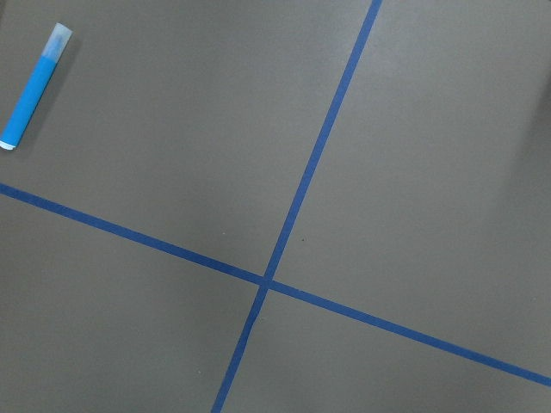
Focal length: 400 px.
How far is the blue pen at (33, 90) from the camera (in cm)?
39.4
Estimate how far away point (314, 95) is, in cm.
42.2
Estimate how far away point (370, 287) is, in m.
0.439
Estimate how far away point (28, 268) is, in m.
0.405
